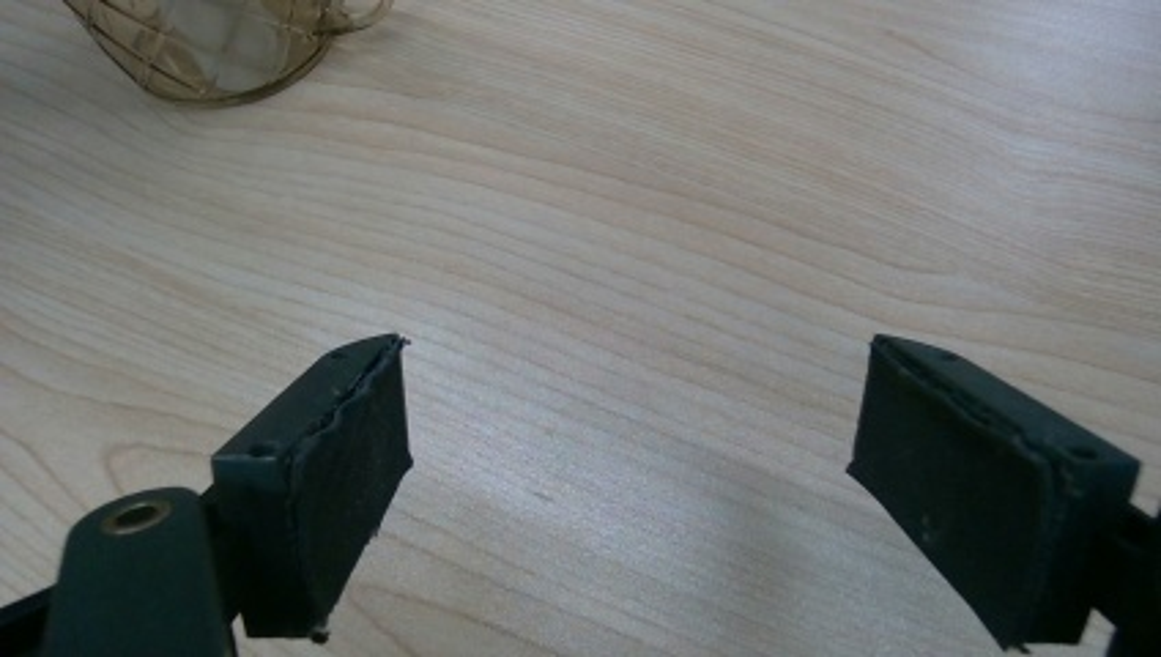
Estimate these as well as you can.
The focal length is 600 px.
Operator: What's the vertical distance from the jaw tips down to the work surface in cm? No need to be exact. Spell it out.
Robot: Three centimetres.
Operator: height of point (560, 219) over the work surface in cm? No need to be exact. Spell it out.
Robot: Zero centimetres.
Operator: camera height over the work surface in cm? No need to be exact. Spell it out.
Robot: Thirteen centimetres.
